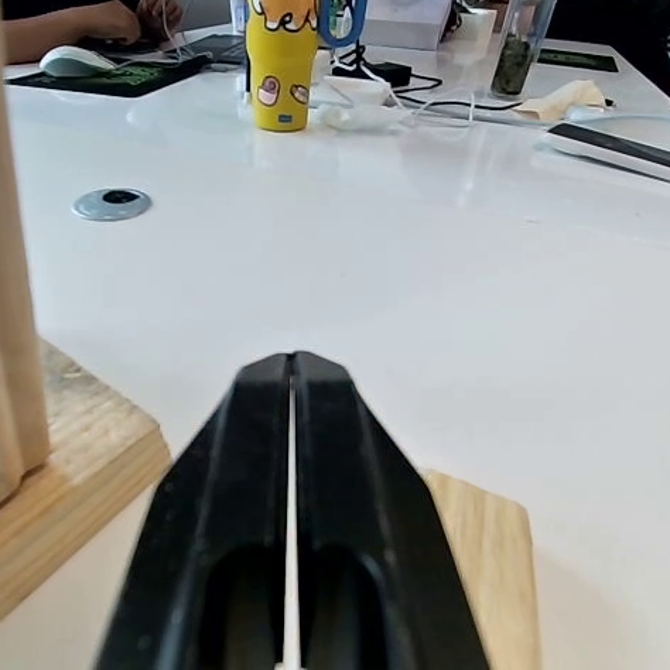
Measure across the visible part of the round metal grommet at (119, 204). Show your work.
Actual size ≈ 5.9 cm
Endpoints: (74, 204), (150, 204)
Size in the image = 150 - 74 = 76 px
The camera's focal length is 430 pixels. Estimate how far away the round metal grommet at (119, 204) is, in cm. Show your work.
Depth = focal length · actual size / size in the image = 430 · 5.9 / 76 = 33.4 cm
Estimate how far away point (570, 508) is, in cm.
15.7
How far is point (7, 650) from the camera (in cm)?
11.8
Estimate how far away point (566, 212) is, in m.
0.362
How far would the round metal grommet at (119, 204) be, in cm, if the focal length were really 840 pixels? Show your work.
Depth = focal length · actual size / size in the image = 840 · 5.9 / 76 = 65.2 cm
